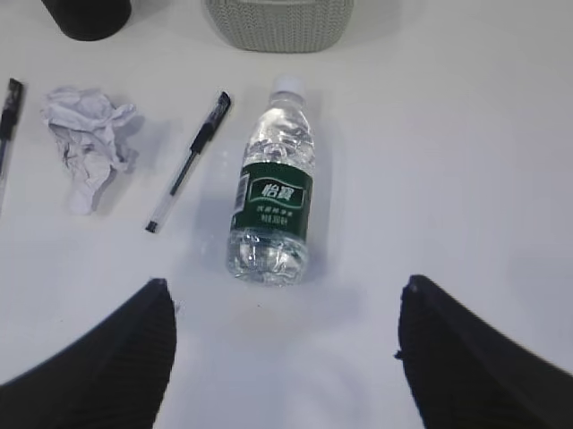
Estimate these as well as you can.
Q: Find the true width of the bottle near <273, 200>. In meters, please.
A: 0.058 m
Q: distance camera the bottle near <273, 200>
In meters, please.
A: 0.324 m
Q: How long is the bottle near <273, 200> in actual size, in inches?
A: 6.6 in
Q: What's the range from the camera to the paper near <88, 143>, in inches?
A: 14.4 in
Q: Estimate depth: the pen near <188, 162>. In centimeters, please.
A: 39.9 cm
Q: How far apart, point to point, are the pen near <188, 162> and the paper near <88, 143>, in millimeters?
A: 83 mm
